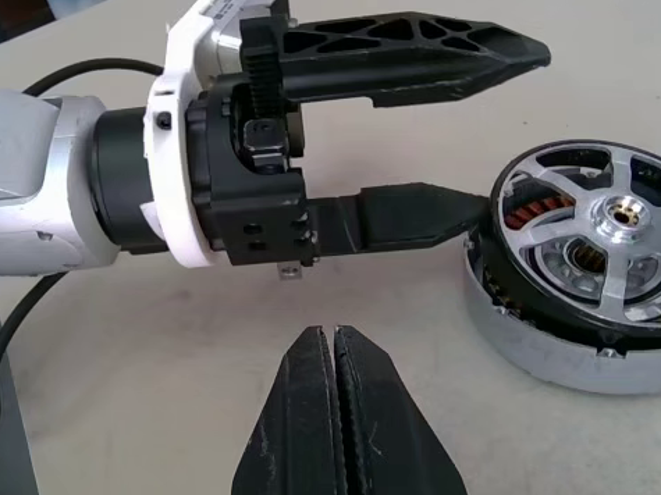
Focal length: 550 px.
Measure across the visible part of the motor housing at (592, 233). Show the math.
Actual size ≈ 9.1 cm
Edge pixels: (592, 139), (592, 392)
Apparent size = 392 - 139 = 253 px
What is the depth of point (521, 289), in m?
0.182
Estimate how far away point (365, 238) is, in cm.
19.4
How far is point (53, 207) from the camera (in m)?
0.164
